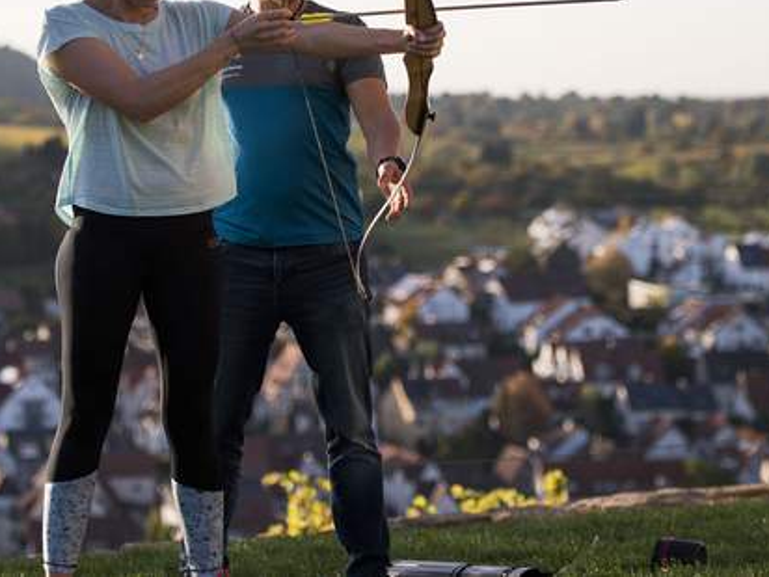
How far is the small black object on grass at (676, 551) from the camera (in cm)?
570.7
